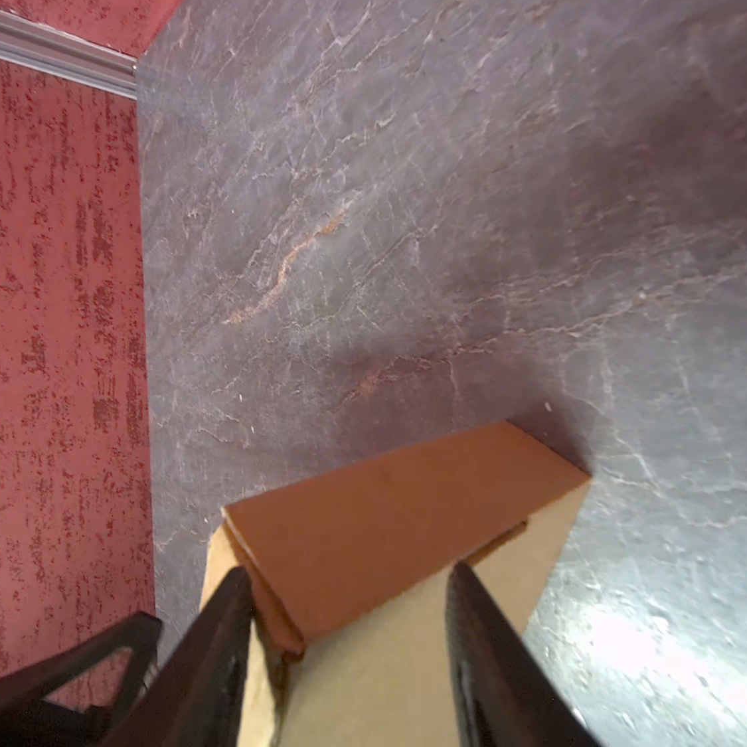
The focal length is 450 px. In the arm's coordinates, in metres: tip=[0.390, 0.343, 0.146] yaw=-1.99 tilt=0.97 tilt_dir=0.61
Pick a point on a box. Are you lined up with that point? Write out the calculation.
Box: pixel (349, 543)
Where the gripper would land if lowered straight down: (342, 591)
Offset right in the picture: about -0.014 m
Offset up in the picture: about 0.000 m
Picture right, in the arm's axes = (cos(yaw), sin(yaw)) = (cos(-1.99), sin(-1.99)) = (-0.407, -0.913)
Picture up, in the arm's axes = (-sin(yaw), cos(yaw)) = (0.913, -0.407)
Move = offset right * picture right + offset up * picture up = -0.014 * (-0.407, -0.913) + 0.000 * (0.913, -0.407) = (0.006, 0.013) m
New position = tip + move = (0.390, 0.343) + (0.006, 0.013) = (0.396, 0.356) m
Distance to move = sqrt(0.006^2 + 0.013^2) = 0.014 m
Lined up (within 0.02 m)? 0.014 < 0.02, so yes
